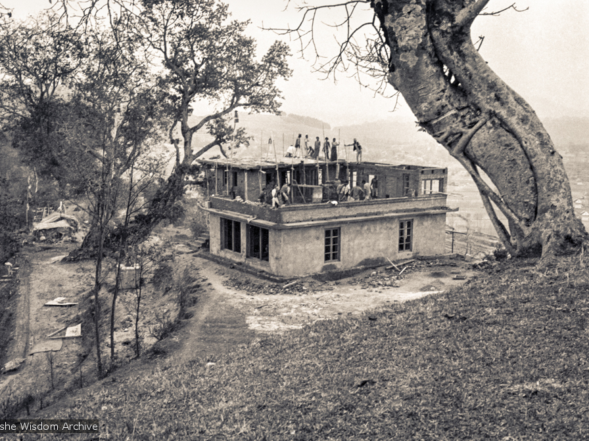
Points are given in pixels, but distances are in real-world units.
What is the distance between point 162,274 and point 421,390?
76.8 feet

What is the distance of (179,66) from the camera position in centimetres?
3344

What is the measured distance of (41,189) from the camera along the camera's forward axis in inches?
1824

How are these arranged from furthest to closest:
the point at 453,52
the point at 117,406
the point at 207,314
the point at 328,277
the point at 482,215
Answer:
the point at 482,215, the point at 328,277, the point at 207,314, the point at 117,406, the point at 453,52

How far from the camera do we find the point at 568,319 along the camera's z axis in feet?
21.5

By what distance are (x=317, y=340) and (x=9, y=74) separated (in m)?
30.8

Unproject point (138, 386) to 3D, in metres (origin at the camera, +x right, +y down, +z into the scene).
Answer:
(-2.68, 2.86, 9.02)

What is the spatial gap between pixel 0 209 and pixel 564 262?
25.8 m

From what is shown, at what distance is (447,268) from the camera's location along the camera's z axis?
86.1ft

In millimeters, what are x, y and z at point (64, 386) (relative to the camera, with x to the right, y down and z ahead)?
(-7919, 5721, 18007)

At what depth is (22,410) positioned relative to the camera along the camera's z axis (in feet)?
53.9

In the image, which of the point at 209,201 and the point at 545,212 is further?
the point at 209,201

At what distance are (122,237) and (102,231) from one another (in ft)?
19.4

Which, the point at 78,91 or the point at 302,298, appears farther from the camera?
the point at 78,91

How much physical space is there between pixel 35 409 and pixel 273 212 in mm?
12136

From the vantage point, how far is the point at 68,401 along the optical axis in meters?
11.5

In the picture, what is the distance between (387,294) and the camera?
71.9 feet

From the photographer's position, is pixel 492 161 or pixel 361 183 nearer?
pixel 492 161

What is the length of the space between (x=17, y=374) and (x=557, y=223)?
20.7m

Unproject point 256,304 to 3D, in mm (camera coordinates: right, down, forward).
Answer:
(-1524, 3341, 20872)

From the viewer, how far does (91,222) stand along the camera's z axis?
110 ft

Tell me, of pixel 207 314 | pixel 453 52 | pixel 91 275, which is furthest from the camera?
pixel 91 275

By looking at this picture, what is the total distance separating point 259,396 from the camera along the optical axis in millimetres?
6881
